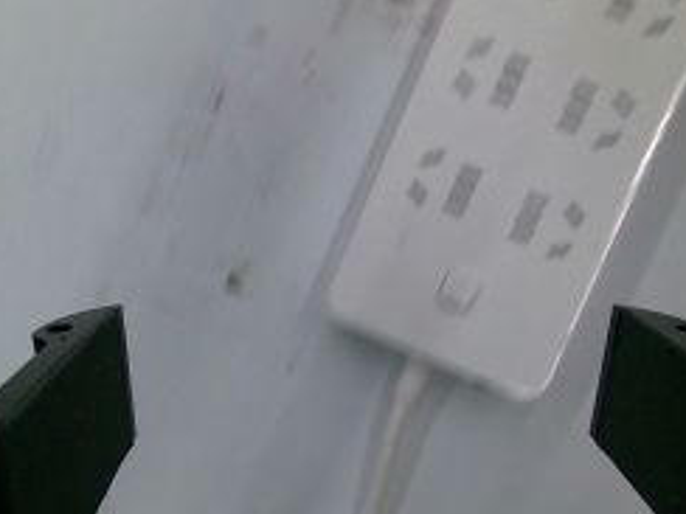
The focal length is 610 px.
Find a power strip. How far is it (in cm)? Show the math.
Pixel: (518, 164)
Edge pixels: (407, 105), (630, 204)
Apparent size = √((630 − 407)² + (204 − 105)²) = 244 px
Physical size ≈ 8.6 cm
Depth = focal length × physical size ÷ apparent size = 610 × 8.6 ÷ 244 = 21.5 cm
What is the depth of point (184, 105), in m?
0.256
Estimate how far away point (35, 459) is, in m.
0.077
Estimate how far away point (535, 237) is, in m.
0.216
